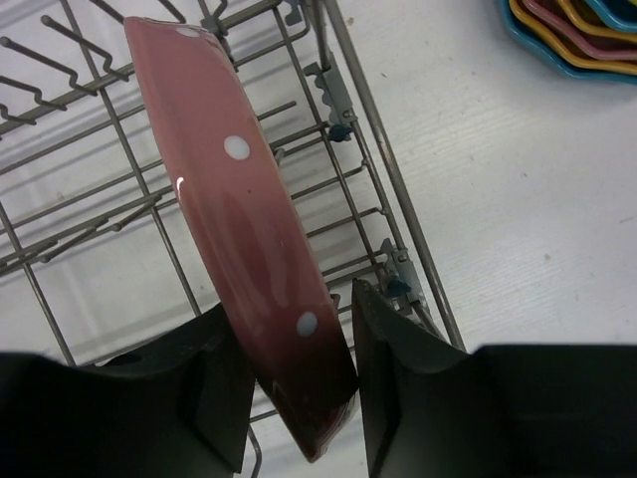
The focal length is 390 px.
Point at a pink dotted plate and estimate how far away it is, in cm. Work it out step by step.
Pixel: (242, 219)
Opposite edges: (161, 23), (331, 436)
Size in the image = √((331 - 161)² + (436 - 23)²) = 447 px
Physical size ≈ 11.3 cm
Distance = focal length × physical size / size in the image = 390 × 11.3 / 447 = 9.9 cm
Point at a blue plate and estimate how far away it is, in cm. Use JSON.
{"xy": [521, 32], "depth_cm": 25.4}
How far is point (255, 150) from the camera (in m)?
0.094
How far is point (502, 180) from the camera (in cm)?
28.2
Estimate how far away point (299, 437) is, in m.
0.100
